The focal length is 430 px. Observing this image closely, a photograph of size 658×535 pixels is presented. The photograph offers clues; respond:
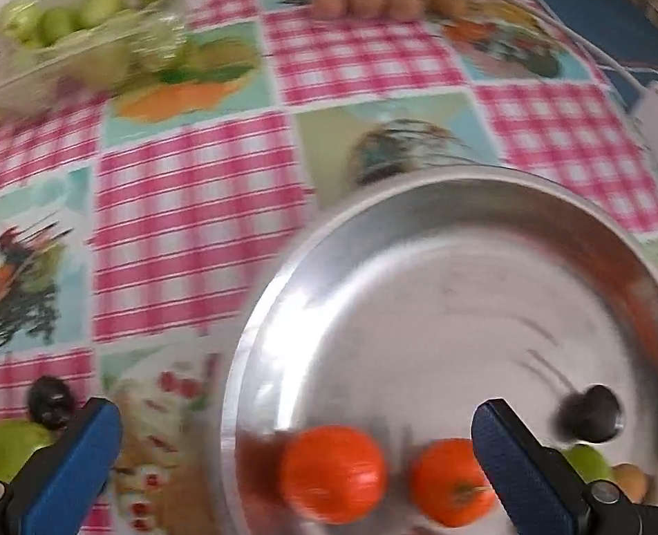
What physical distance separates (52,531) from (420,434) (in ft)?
0.495

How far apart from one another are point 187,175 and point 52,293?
10.3 centimetres

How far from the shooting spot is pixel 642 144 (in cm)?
24.0

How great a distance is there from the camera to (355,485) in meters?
0.136

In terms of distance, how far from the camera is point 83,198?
0.730ft

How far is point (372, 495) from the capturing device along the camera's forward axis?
0.138m

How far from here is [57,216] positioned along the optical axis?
0.218m

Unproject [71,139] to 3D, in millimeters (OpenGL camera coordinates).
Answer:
(-173, 89, -240)

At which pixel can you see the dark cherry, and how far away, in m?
(52, 402), 0.159 m

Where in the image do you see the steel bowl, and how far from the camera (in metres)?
(462, 202), 0.194 metres

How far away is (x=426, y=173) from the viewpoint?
0.186 m

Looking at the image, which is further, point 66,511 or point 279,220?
point 279,220

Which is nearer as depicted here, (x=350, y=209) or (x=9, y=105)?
(x=350, y=209)

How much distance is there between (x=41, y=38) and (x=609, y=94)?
1.518 ft

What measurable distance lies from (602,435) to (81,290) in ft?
0.889

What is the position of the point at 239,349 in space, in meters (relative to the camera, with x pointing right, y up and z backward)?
(-0.034, -0.031, -0.157)

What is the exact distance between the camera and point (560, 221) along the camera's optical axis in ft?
0.621

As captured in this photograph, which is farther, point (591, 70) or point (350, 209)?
point (591, 70)

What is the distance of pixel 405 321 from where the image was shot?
193 millimetres
